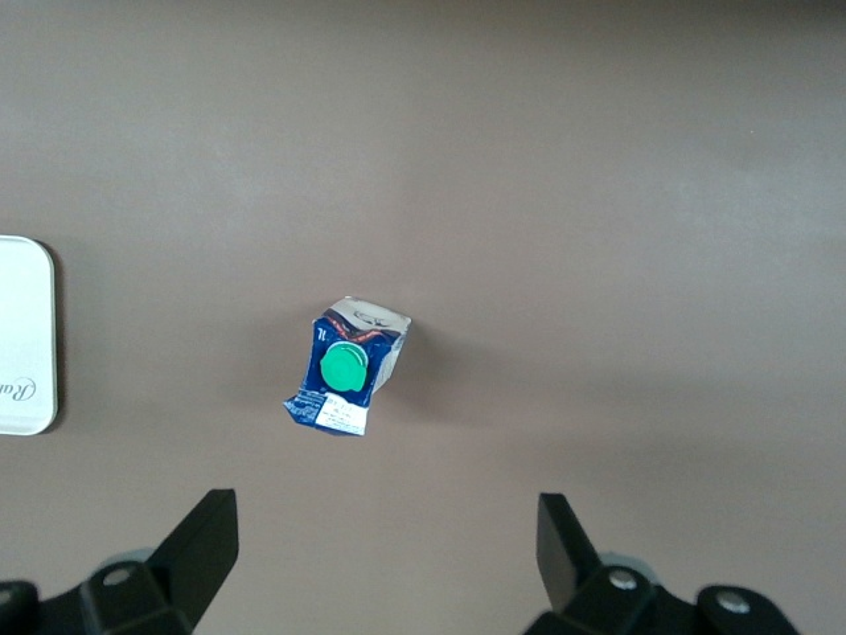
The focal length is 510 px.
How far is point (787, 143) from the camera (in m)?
0.518
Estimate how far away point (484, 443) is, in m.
0.564
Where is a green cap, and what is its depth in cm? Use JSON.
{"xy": [345, 360], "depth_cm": 35.9}
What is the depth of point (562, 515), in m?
0.130
